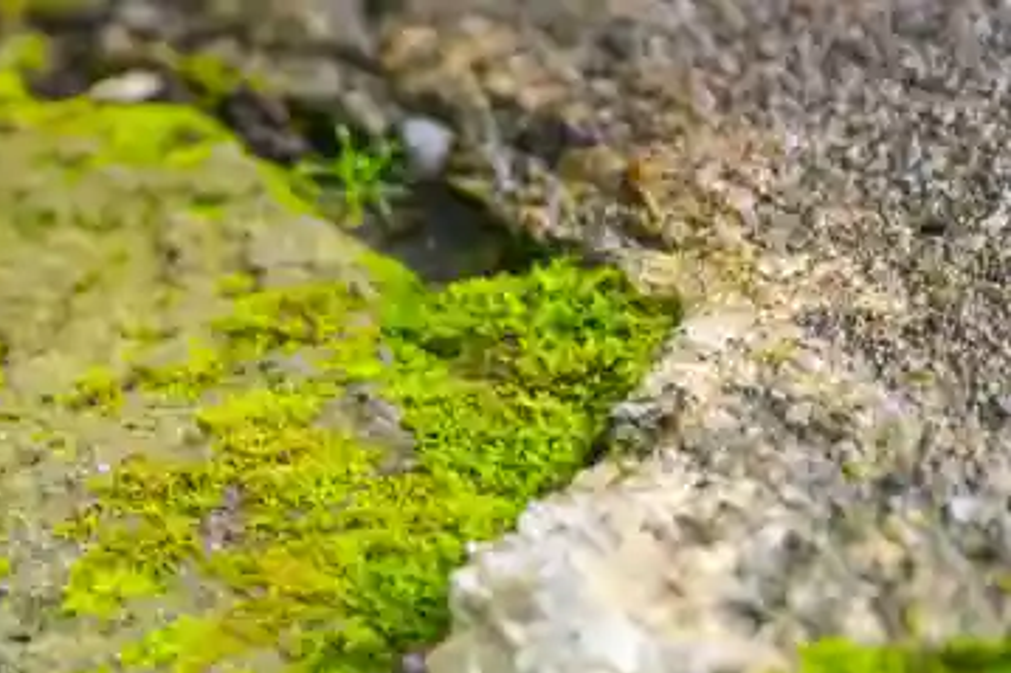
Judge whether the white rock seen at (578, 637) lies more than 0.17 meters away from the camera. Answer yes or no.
Yes
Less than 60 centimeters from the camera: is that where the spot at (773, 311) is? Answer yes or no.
Yes
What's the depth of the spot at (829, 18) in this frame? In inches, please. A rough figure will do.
~18 inches
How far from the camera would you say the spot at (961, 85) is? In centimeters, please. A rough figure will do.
~43 centimeters
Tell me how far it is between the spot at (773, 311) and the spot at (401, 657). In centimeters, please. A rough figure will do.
~8 centimeters
